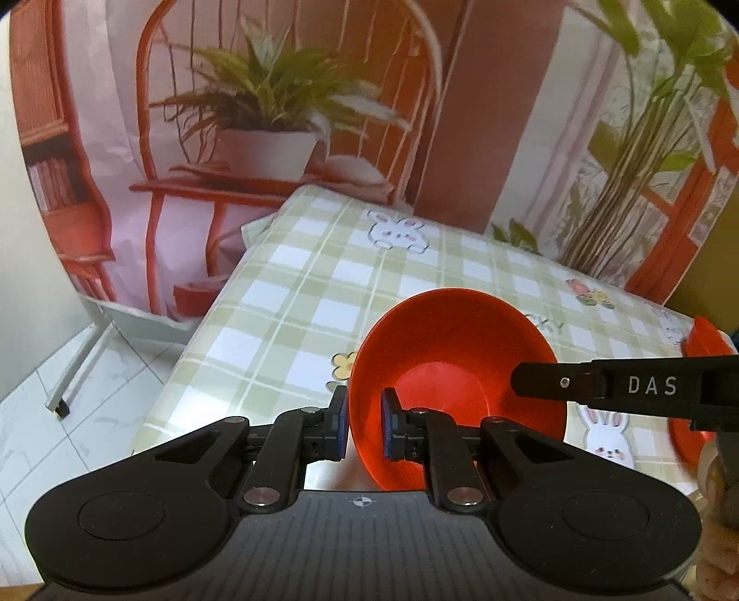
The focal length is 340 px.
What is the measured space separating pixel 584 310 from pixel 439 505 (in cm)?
37.8

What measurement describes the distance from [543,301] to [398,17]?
33.9 cm

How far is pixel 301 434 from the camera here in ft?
0.29

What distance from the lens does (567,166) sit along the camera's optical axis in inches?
14.17

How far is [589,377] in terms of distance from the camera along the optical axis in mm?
131

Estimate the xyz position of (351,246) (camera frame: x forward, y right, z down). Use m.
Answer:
(0.357, -0.014, -0.068)

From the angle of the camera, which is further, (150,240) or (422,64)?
(150,240)

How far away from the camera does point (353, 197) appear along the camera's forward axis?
0.46 meters

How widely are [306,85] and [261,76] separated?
5.5 centimetres

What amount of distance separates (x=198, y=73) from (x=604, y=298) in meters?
0.58

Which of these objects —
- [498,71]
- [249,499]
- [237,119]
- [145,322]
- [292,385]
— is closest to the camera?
[249,499]

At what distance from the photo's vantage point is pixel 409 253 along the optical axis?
0.36m

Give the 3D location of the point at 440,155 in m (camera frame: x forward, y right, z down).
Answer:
(0.393, 0.094, -0.194)

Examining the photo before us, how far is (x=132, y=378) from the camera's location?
0.74 metres

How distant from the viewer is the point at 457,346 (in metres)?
0.20

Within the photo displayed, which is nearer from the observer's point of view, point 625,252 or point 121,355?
point 625,252

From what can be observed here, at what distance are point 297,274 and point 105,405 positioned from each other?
29.16 inches

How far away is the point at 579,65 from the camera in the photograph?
9.94 inches

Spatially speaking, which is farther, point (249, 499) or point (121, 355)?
point (121, 355)

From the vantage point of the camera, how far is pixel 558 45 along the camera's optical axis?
0.796 feet

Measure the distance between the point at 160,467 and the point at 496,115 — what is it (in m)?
0.42

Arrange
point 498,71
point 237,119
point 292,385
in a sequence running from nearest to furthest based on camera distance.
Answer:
1. point 292,385
2. point 498,71
3. point 237,119

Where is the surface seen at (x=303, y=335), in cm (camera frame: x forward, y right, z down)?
(26.2, -4.6, 1.7)
